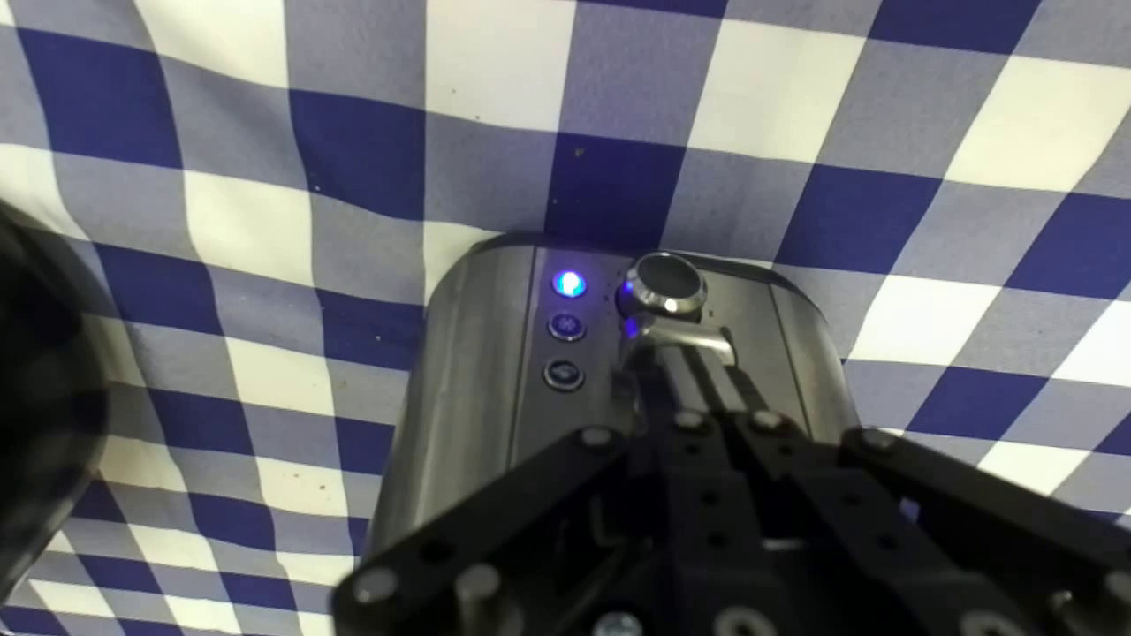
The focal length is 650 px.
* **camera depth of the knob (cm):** 19.1
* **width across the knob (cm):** 2.5
